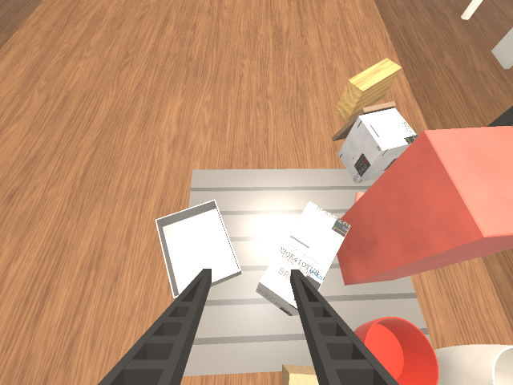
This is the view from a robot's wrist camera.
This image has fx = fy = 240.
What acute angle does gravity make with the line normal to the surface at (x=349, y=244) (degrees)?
90

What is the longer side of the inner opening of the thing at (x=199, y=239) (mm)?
107

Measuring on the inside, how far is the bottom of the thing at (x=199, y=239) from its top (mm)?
28

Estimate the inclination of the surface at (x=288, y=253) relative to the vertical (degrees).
90

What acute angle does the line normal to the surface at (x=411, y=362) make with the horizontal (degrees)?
8

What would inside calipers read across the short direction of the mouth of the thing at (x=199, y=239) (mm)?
84

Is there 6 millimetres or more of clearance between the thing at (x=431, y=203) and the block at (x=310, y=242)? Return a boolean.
True

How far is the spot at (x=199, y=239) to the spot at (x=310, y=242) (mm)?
171

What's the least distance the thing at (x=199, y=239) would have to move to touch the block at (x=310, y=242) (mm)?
29

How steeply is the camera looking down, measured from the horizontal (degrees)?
62

